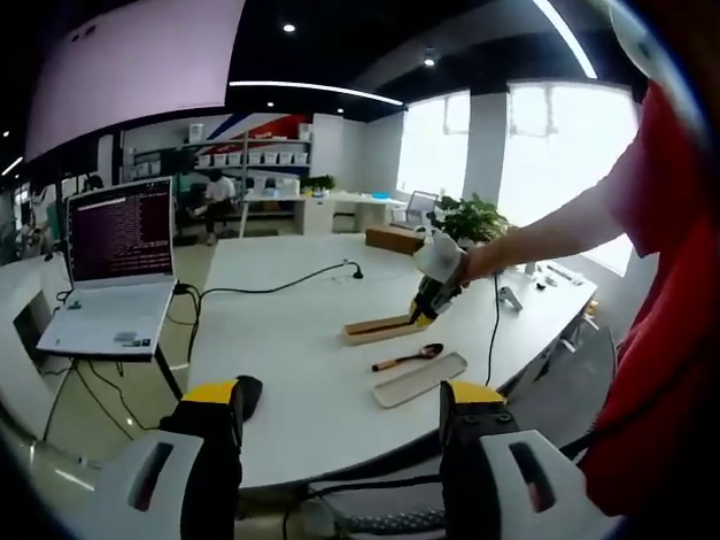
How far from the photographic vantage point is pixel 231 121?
4.233 m

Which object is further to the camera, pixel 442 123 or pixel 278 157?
pixel 278 157

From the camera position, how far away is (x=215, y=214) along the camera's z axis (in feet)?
11.130

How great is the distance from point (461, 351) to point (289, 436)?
0.434 metres

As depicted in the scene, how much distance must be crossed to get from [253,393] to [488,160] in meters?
3.365

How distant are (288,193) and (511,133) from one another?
3.136m

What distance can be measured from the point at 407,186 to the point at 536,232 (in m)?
4.443

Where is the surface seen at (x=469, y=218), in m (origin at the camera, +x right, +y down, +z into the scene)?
(0.549, -0.257, 1.119)

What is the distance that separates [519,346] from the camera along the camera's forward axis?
1.831 ft

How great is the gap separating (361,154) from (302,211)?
3287mm

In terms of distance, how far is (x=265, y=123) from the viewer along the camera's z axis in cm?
459.5

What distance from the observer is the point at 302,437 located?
30.6cm

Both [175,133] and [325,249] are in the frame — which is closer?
[325,249]

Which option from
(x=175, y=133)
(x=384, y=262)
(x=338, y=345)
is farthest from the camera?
(x=175, y=133)

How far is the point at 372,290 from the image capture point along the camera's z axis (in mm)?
806

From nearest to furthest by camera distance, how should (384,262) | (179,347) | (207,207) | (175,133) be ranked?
(384,262)
(179,347)
(207,207)
(175,133)

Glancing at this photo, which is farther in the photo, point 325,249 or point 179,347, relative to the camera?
point 179,347

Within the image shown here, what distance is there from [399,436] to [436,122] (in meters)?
4.413

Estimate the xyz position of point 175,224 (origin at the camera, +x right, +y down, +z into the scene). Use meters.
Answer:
(-3.418, -0.859, 3.504)

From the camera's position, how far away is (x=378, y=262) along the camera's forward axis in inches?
41.77

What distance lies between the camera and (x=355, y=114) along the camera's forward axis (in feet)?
16.876

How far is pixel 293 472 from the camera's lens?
244 millimetres

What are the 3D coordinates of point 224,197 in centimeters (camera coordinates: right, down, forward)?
(-219.4, -119.7, 339.6)
